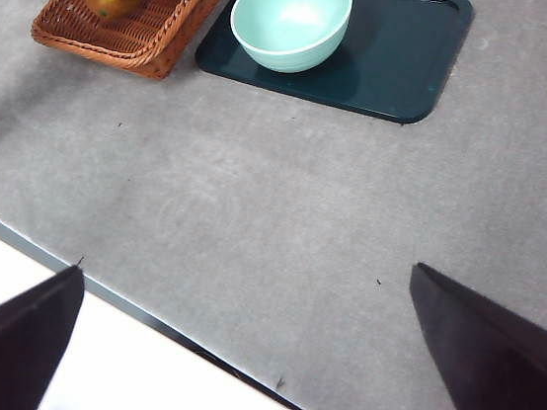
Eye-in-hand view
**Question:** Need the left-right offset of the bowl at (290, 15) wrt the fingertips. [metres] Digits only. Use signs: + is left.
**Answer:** -0.048

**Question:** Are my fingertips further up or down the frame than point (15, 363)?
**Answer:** up

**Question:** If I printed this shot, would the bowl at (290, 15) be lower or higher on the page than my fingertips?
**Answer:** higher

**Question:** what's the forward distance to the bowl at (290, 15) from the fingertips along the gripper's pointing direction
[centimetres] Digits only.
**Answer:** 41.3

